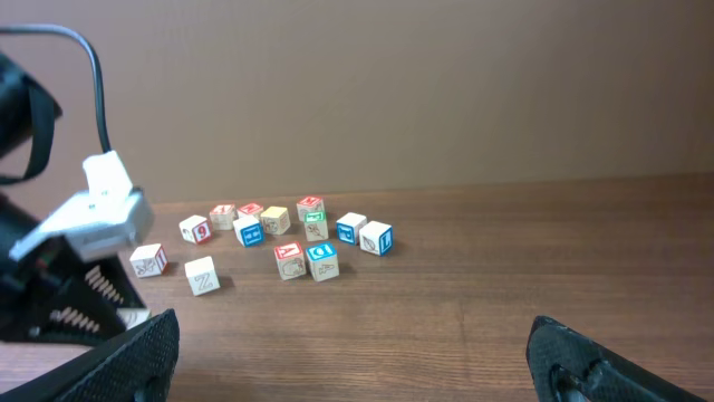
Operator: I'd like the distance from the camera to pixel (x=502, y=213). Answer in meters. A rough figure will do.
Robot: 0.52 m
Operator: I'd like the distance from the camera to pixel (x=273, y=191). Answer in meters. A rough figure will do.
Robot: 0.66 m
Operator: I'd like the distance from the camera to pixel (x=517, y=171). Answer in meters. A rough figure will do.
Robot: 0.61 m
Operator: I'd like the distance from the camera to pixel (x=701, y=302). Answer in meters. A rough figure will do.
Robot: 0.34 m
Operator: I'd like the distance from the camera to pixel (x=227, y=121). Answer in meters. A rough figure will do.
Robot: 0.61 m
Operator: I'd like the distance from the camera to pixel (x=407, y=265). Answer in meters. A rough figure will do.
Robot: 0.43 m
